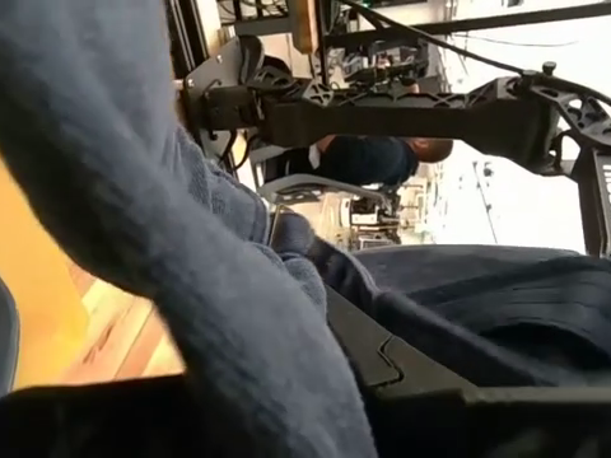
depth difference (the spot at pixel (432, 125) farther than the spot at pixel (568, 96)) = 6.7 centimetres
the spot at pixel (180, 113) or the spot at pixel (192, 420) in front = the spot at pixel (192, 420)
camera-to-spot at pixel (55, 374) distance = 24.9 centimetres
